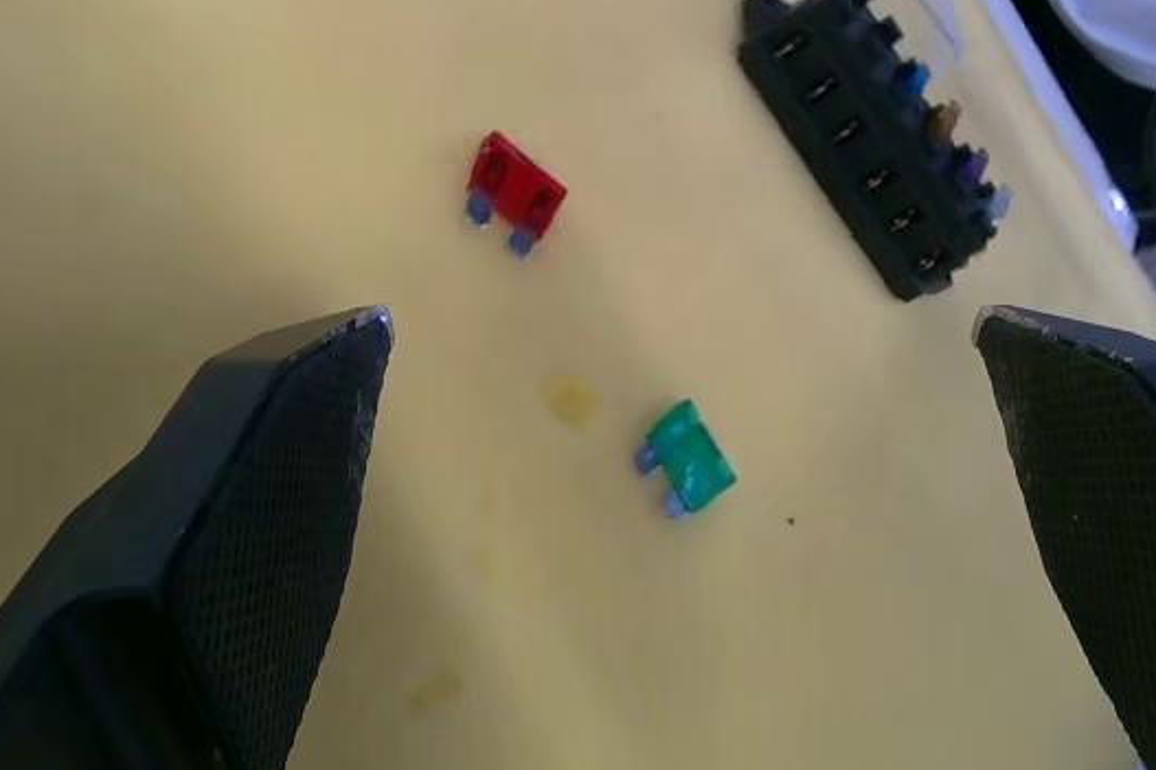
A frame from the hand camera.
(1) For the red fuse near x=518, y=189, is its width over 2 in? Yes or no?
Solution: no
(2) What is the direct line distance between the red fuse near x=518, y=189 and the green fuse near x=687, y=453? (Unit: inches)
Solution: roughly 2.1 in
